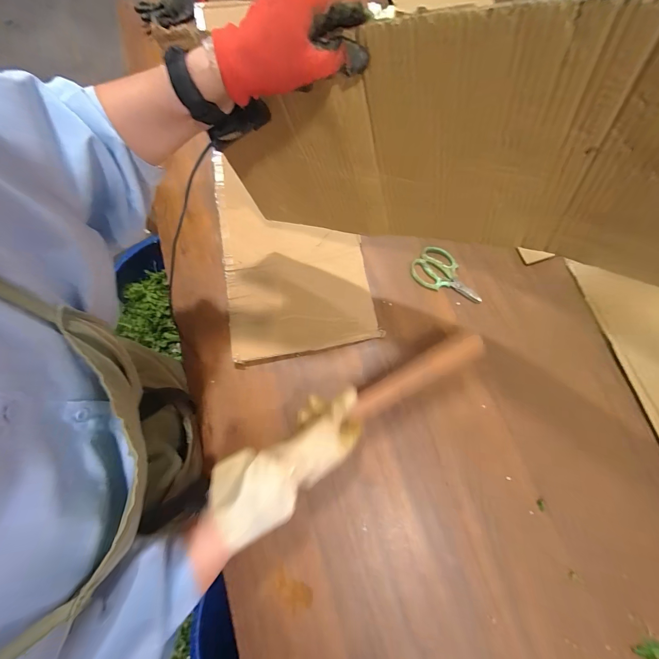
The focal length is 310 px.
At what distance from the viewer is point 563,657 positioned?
505mm

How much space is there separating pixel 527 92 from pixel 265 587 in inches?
29.68

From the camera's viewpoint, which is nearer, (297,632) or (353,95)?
(353,95)

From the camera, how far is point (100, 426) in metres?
0.281

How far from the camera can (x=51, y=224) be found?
10.06 inches

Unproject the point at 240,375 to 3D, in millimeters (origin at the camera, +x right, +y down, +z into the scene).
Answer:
(-182, 94, 639)

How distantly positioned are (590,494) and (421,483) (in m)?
0.314

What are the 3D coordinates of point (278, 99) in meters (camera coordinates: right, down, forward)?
(-0.058, -0.263, 0.358)

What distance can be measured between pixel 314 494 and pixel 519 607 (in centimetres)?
38.0

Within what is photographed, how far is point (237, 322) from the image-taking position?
2.160 ft

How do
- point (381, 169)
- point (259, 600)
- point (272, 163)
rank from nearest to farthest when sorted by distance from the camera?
1. point (381, 169)
2. point (272, 163)
3. point (259, 600)

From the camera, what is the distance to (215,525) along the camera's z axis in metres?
0.371

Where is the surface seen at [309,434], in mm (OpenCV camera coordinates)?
(-28, 148, 444)

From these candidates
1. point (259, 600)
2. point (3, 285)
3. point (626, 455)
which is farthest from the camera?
point (626, 455)

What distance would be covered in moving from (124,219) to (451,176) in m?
0.397

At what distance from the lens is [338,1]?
249 millimetres

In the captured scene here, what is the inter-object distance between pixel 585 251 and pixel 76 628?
2.133 feet

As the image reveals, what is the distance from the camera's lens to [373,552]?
540 millimetres

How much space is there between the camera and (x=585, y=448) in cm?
60.0

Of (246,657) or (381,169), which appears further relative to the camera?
(246,657)

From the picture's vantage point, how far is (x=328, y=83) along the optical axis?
12.68 inches

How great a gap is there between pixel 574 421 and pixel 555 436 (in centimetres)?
5.3

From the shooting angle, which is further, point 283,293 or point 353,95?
point 283,293
